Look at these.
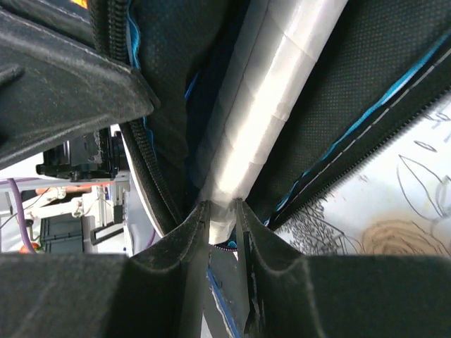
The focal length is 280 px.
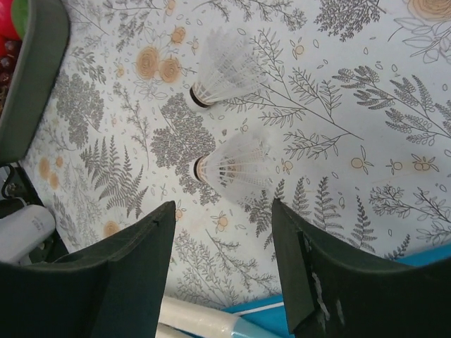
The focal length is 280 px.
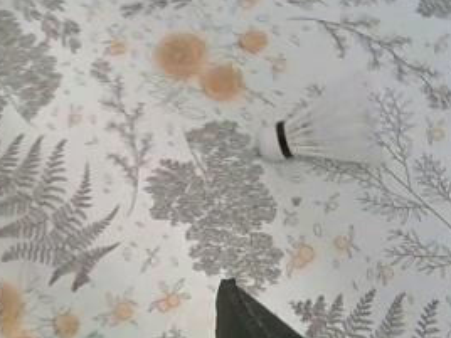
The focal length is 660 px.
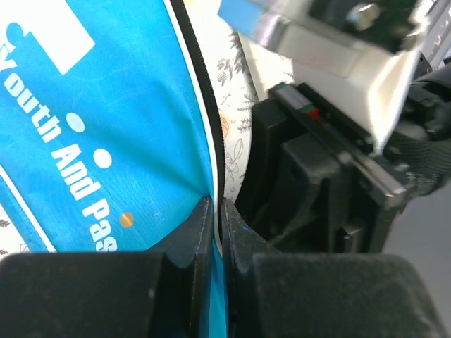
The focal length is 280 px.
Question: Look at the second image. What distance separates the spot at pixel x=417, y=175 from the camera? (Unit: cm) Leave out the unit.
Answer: 19.4

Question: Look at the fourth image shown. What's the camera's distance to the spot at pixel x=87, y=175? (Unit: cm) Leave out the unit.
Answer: 16.7

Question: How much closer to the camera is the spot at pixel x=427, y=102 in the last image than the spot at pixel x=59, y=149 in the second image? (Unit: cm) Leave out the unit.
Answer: 32.6

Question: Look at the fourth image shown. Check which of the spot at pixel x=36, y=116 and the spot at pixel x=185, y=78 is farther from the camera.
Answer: spot at pixel x=36, y=116

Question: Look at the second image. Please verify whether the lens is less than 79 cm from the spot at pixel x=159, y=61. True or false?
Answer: true

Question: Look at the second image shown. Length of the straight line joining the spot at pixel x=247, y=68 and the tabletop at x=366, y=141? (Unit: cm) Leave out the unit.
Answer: 12.7

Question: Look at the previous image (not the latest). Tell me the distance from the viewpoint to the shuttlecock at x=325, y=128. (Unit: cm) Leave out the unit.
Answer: 47.4

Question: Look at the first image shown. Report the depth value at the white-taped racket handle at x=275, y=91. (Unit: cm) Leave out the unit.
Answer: 11.4

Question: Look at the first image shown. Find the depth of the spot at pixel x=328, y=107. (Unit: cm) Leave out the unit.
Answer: 12.8

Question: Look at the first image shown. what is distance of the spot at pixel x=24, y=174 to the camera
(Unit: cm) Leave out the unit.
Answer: 34.1

